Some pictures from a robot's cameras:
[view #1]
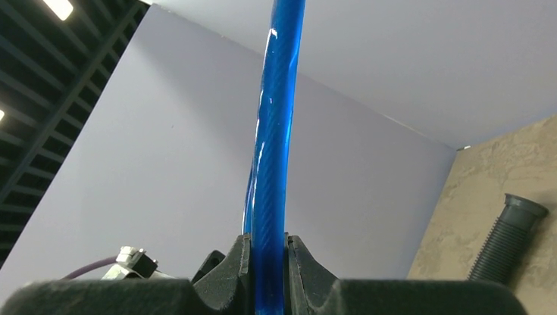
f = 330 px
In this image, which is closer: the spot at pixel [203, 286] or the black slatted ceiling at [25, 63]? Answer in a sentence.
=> Of the spot at pixel [203, 286] and the black slatted ceiling at [25, 63], the lower depth value goes to the spot at pixel [203, 286].
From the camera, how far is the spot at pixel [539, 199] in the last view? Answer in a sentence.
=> The z-distance from the camera to the spot at pixel [539, 199] in the last view is 493 millimeters.
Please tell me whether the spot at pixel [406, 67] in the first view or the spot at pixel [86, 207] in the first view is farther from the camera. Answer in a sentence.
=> Between the spot at pixel [406, 67] in the first view and the spot at pixel [86, 207] in the first view, the more distant from the lens is the spot at pixel [86, 207] in the first view.
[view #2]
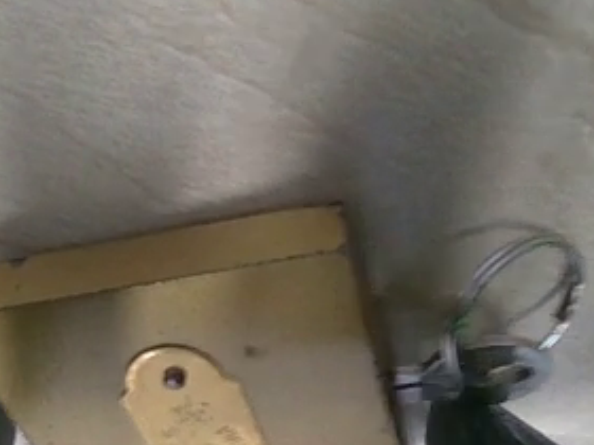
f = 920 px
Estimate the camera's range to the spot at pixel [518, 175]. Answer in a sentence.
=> The spot at pixel [518, 175] has a depth from the camera of 114 millimeters.
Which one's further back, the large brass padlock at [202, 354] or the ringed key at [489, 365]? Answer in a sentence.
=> Between the large brass padlock at [202, 354] and the ringed key at [489, 365], the one lying at greater depth is the ringed key.
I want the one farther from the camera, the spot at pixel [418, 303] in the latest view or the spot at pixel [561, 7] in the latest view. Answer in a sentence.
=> Of the spot at pixel [418, 303] in the latest view and the spot at pixel [561, 7] in the latest view, the more remote from the camera is the spot at pixel [418, 303] in the latest view.
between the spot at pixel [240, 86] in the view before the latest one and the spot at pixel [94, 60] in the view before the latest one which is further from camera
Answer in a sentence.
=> Of the spot at pixel [240, 86] in the view before the latest one and the spot at pixel [94, 60] in the view before the latest one, the more remote from the camera is the spot at pixel [94, 60] in the view before the latest one.
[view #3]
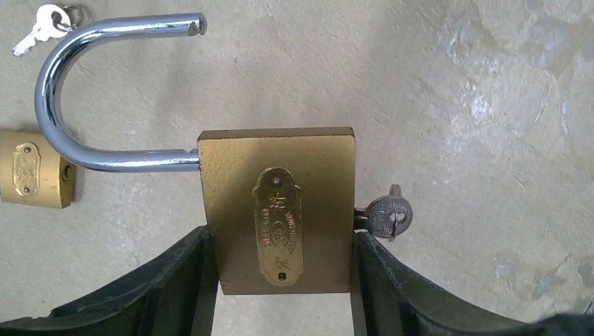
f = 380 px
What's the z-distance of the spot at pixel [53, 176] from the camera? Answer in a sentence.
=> The spot at pixel [53, 176] appears at a camera distance of 187 millimeters.
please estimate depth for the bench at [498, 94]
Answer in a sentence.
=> In camera coordinates, the bench at [498, 94] has a depth of 186 millimeters.
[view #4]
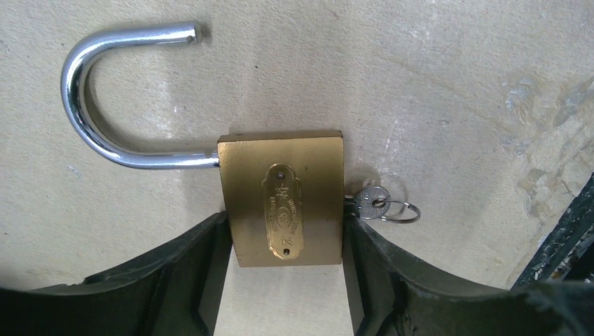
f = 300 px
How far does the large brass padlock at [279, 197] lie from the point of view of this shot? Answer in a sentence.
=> Along the camera's viewing axis, the large brass padlock at [279, 197] is 128 millimeters out.
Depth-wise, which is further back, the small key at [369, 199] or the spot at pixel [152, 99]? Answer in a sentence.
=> Of the small key at [369, 199] and the spot at pixel [152, 99], the one sitting further away is the small key at [369, 199].
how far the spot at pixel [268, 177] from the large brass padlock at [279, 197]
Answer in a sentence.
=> In the real scene, the spot at pixel [268, 177] and the large brass padlock at [279, 197] are separated by 10 millimeters, point to point.
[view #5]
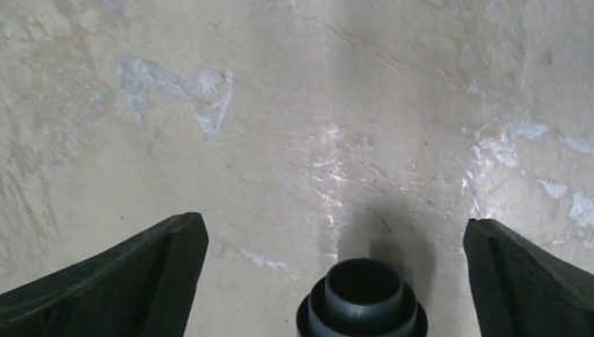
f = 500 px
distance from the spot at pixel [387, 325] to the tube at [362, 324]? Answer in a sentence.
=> The vector from the spot at pixel [387, 325] to the tube at [362, 324] has a length of 10 millimeters.
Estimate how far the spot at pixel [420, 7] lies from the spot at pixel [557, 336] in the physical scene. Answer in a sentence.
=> The distance of the spot at pixel [557, 336] from the spot at pixel [420, 7] is about 127 millimeters.
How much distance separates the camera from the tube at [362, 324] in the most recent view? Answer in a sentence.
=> Along the camera's viewing axis, the tube at [362, 324] in the most recent view is 182 millimeters out.
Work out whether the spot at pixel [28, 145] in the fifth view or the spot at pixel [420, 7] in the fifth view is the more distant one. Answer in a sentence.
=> When the spot at pixel [28, 145] in the fifth view and the spot at pixel [420, 7] in the fifth view are compared by camera distance, the farther is the spot at pixel [28, 145] in the fifth view.
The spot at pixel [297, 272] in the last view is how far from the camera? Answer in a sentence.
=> Along the camera's viewing axis, the spot at pixel [297, 272] in the last view is 241 millimeters out.
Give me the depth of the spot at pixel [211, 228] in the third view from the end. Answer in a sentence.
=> Looking through the camera, the spot at pixel [211, 228] in the third view from the end is about 131 millimeters away.
